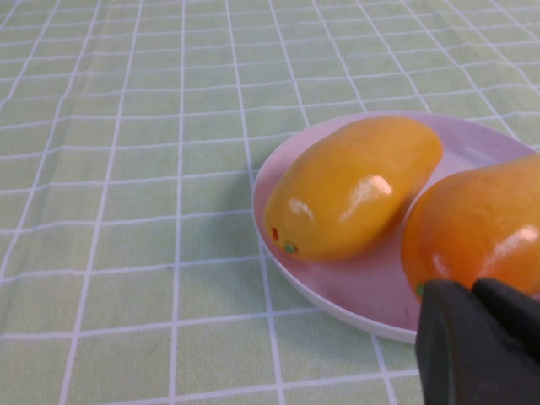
> Using depth, how far is the pink plate at (372,299) from the glossy fruit at (349,189)? No need to be exact.
Around 0.06 m.
> In the real world, how wide is the glossy fruit at (349,189)? No need to be exact.
Around 0.06 m, I'd say.
> Find the depth of the glossy fruit at (349,189). No need to be exact.
I'd say 0.25 m.
